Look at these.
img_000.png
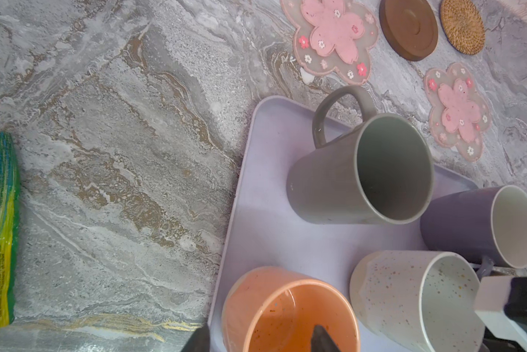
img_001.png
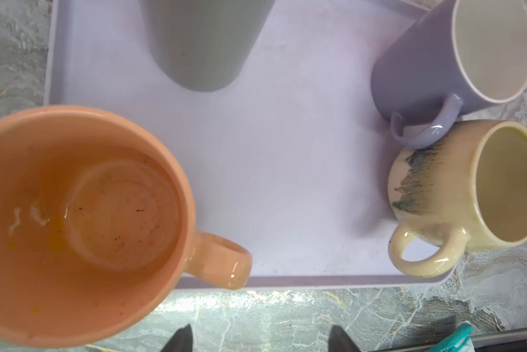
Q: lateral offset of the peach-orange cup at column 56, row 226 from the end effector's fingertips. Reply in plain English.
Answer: The left/right displacement of the peach-orange cup at column 56, row 226 relative to the tool tip is 5.1 in to the left.
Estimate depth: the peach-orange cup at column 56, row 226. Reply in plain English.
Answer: The peach-orange cup at column 56, row 226 sits 6.2 in from the camera.
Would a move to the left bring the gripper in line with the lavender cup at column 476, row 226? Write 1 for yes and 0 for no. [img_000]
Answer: 0
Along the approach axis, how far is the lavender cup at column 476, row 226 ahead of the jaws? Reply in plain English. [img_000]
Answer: The axial distance from the jaws to the lavender cup at column 476, row 226 is 6.6 in.
